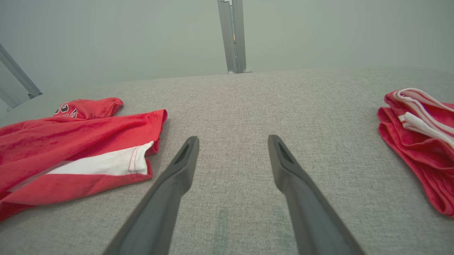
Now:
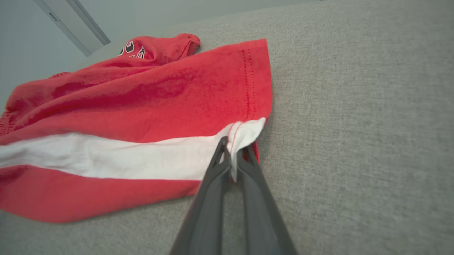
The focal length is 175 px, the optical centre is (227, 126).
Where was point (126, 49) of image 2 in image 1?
[61, 109]
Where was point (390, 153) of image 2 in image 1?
[204, 163]
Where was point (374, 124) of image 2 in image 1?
[202, 150]
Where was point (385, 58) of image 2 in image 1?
[220, 116]
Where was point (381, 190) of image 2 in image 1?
[196, 180]
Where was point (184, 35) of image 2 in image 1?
[110, 99]
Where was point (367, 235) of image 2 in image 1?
[185, 200]
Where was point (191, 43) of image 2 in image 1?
[115, 105]
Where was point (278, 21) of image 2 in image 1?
[178, 91]
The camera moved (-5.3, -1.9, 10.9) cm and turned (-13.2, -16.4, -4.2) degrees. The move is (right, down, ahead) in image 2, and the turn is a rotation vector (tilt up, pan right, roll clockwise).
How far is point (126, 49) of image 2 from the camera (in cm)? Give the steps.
In image 1: (61, 109)
Lens distortion: too large to triangulate
Depth by eye ≈ 19.9 cm
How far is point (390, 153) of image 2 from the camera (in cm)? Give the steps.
In image 1: (204, 163)
Lens distortion: too large to triangulate
Depth by eye ≈ 8.7 cm
